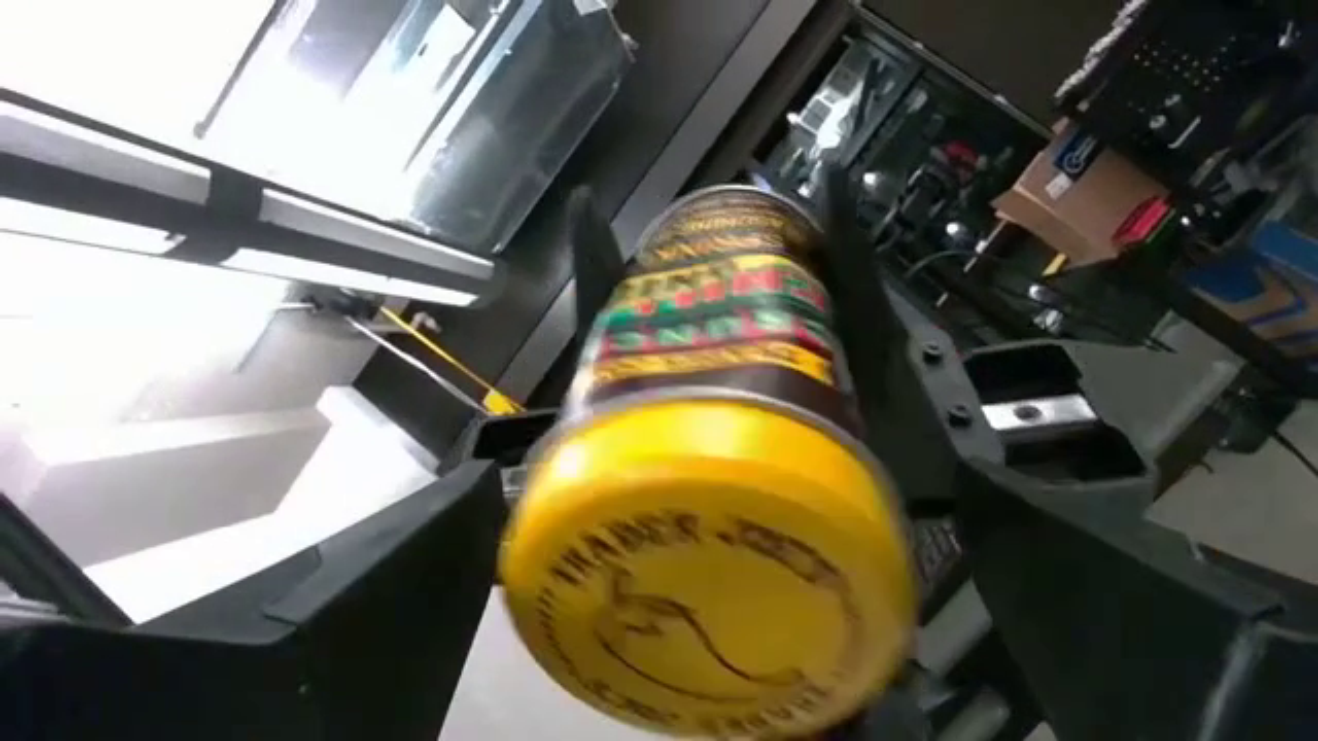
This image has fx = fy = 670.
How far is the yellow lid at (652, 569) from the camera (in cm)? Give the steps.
Real span ≈ 4.9 cm
Edges: (501, 569), (911, 569)
Apparent span = 911 − 501 = 410 px
Depth = focal length × real span / apparent span = 670 × 4.9 / 410 = 8.0 cm
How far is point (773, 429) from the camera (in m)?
0.078
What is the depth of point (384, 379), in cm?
274.6
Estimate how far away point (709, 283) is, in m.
0.111
